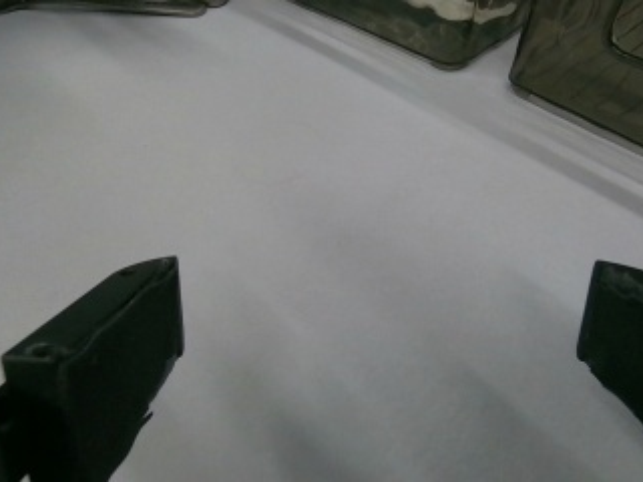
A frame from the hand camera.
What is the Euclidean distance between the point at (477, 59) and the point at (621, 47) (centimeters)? 7.4 centimeters
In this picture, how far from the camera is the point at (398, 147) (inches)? 7.0 inches
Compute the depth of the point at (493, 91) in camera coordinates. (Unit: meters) 0.197 meters
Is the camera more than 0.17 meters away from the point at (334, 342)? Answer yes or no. no
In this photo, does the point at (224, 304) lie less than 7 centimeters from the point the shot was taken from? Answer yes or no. no
